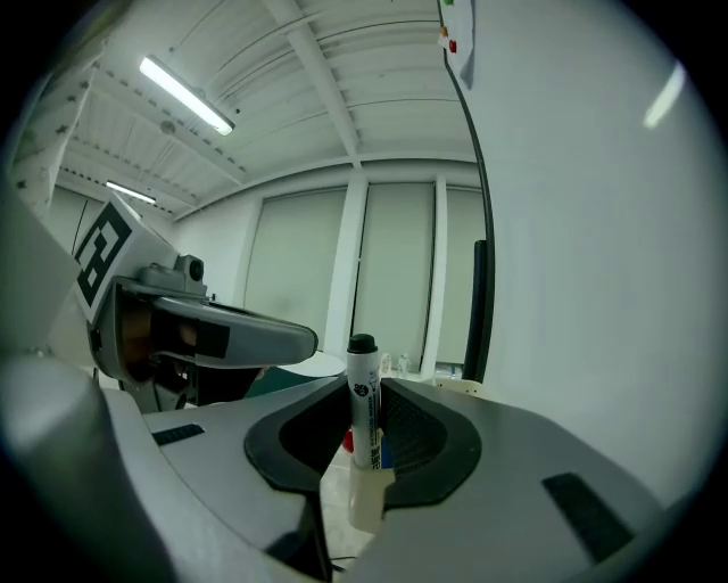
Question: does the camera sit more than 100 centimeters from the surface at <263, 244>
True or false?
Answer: true

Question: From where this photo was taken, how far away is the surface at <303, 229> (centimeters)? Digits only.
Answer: 217.3

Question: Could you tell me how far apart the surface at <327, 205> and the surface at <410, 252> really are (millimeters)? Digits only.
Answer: 1249

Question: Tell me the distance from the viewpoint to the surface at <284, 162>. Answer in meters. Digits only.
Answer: 1.931

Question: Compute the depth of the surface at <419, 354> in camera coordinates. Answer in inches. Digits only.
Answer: 68.4

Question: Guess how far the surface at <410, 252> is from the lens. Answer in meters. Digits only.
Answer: 1.814

